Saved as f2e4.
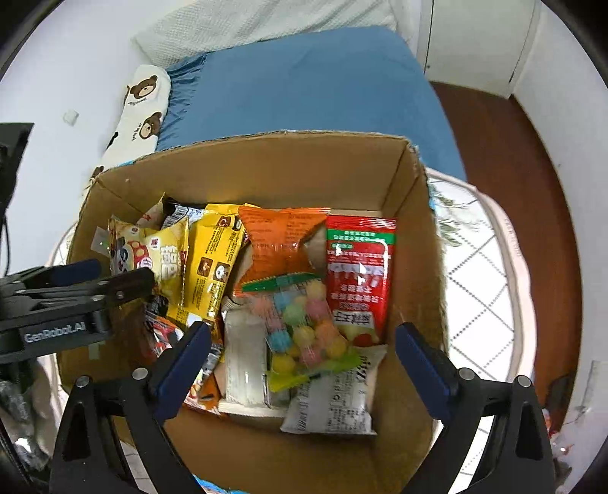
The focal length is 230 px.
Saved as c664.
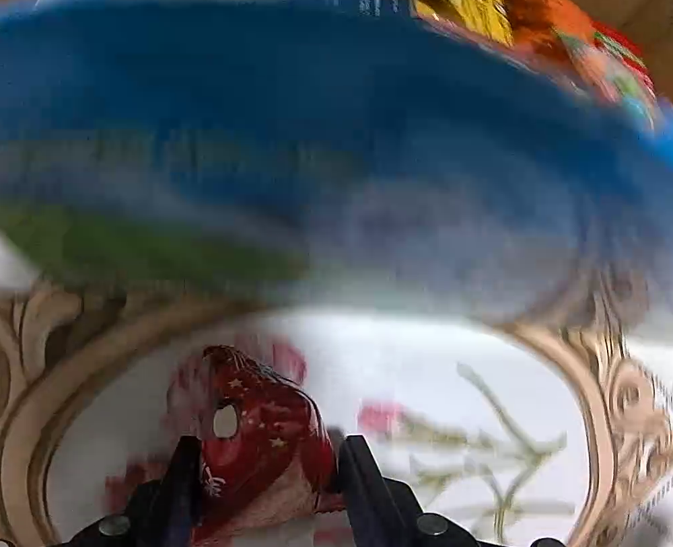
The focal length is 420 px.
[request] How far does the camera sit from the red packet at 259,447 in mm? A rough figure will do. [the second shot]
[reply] ~91 millimeters
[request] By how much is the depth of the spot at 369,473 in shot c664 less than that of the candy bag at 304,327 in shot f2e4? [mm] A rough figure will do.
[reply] 80 millimeters
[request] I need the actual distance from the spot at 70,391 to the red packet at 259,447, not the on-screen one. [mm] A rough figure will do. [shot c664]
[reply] ~58 millimeters
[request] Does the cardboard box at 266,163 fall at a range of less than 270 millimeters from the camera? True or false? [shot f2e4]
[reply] True
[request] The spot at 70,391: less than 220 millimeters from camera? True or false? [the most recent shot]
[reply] True
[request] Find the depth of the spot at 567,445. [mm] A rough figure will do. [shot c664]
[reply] ~135 millimeters
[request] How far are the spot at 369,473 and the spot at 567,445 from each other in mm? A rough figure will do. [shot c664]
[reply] ~96 millimeters
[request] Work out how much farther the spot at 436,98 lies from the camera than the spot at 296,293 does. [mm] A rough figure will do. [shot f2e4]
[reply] ~434 millimeters
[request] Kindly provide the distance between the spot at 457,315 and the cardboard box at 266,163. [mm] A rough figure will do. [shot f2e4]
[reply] ~226 millimeters
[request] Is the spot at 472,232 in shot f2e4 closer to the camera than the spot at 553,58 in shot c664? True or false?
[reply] False
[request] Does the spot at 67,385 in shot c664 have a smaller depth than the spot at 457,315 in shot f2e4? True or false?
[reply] True
